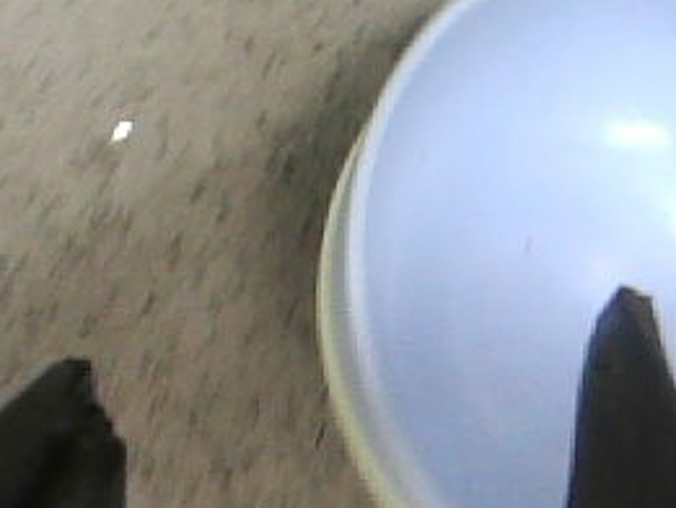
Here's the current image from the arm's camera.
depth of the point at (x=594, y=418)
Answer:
I'd estimate 0.116 m.
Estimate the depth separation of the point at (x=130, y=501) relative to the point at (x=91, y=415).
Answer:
The gap is 0.167 m.
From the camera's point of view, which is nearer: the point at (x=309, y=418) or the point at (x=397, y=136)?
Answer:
It looks like the point at (x=397, y=136) is nearer.
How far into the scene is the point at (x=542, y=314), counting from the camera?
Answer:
About 0.269 m from the camera.
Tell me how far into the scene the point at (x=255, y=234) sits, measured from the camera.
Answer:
Depth: 0.289 m.
